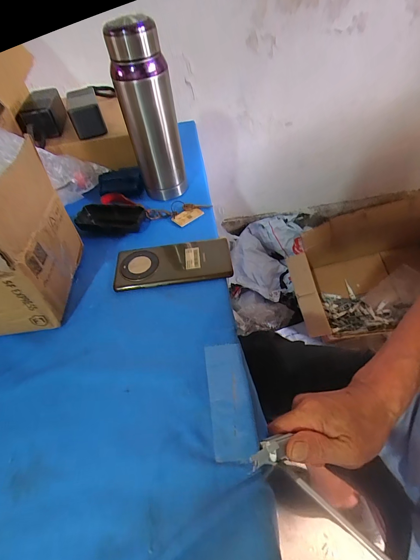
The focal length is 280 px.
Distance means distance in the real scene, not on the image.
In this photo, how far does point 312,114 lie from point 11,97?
680 millimetres

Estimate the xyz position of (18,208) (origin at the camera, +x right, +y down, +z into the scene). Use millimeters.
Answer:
(-196, -74, 291)

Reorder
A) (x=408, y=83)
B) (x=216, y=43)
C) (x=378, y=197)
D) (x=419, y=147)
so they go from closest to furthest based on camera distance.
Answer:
1. (x=216, y=43)
2. (x=408, y=83)
3. (x=419, y=147)
4. (x=378, y=197)

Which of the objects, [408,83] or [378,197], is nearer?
[408,83]

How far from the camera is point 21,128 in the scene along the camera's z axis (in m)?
0.516

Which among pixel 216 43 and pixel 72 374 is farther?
pixel 216 43

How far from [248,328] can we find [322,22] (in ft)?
2.665

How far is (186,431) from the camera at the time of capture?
0.269 meters

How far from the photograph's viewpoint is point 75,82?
2.148ft

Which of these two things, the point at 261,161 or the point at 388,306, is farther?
the point at 388,306

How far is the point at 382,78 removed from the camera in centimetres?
68.5

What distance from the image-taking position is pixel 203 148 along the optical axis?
75.6 centimetres

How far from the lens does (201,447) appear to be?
26.0 centimetres

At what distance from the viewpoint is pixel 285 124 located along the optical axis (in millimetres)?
760

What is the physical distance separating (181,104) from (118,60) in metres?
0.378

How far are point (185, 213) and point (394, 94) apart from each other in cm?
66.6

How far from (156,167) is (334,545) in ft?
3.001

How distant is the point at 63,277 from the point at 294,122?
2.320ft

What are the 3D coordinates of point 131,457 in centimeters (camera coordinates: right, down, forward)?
(-7.2, 16.4, 26.2)

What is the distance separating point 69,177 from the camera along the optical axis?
1.626ft

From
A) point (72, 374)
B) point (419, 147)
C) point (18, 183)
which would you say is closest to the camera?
point (18, 183)

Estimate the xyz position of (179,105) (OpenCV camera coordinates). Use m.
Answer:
(-0.077, -0.434, 0.705)

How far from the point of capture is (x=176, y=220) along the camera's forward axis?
0.466 meters
